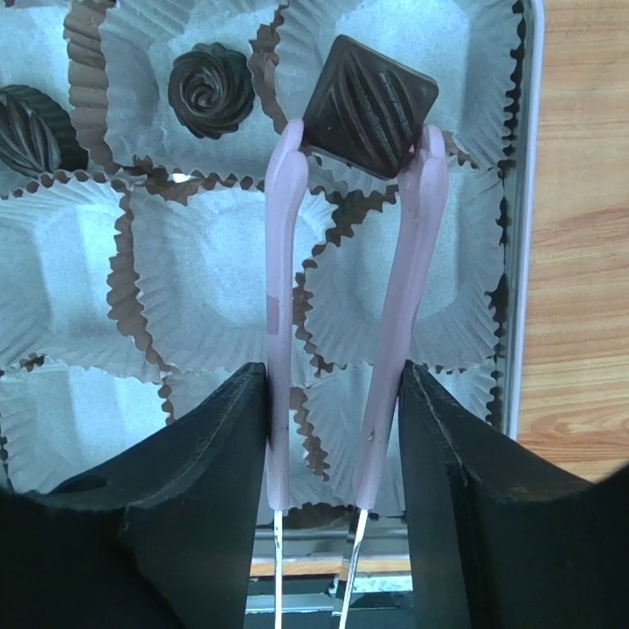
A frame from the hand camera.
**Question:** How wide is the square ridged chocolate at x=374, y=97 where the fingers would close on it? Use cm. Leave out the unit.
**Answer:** 2.5

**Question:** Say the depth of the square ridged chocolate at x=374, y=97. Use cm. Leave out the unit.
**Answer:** 12.0

